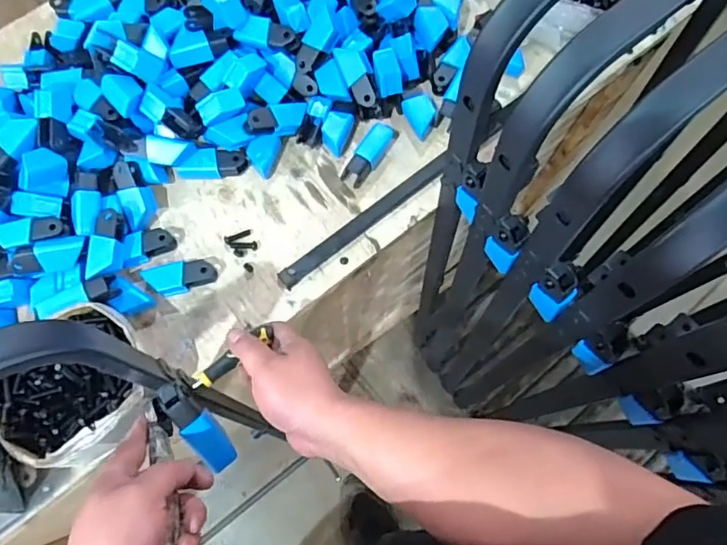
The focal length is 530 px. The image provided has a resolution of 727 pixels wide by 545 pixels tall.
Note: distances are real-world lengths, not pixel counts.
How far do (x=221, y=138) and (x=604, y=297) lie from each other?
18.63 inches

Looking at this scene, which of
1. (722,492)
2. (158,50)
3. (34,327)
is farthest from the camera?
(158,50)

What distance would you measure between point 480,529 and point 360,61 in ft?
1.781

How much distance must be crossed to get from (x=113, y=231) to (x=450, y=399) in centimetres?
96.5

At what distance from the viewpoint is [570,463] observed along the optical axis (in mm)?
339

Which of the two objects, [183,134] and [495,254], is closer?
[495,254]

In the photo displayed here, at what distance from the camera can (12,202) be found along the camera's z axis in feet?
2.071

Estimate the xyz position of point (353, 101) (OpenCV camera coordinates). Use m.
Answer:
(-0.013, -0.224, 0.692)

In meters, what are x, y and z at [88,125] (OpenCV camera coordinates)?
(-0.332, -0.177, 0.624)

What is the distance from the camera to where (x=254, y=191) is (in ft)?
2.275

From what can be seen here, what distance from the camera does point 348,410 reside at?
0.425 meters

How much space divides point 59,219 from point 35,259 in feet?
0.179

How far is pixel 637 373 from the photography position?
500 millimetres

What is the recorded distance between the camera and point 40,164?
2.032 feet

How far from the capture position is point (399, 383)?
138.0cm

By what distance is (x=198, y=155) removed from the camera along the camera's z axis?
2.213ft

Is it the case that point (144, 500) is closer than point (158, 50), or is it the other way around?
point (144, 500)

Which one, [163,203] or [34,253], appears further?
[163,203]

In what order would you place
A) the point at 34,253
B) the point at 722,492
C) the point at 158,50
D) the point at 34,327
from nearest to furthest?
the point at 34,327
the point at 722,492
the point at 34,253
the point at 158,50

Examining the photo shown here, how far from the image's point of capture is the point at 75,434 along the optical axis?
20.93 inches

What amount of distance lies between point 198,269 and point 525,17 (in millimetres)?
438

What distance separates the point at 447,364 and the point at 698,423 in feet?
2.595

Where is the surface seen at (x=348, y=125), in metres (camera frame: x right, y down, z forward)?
(-0.021, -0.195, 0.703)
